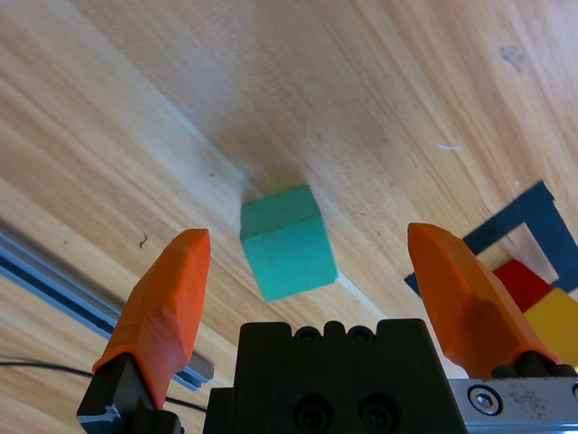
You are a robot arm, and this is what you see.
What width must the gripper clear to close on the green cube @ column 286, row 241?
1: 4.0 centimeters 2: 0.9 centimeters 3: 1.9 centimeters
1
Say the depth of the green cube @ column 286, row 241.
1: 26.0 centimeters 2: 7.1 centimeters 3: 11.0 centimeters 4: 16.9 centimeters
4
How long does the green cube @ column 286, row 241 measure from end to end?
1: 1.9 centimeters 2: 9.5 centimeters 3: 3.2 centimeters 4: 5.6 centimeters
4
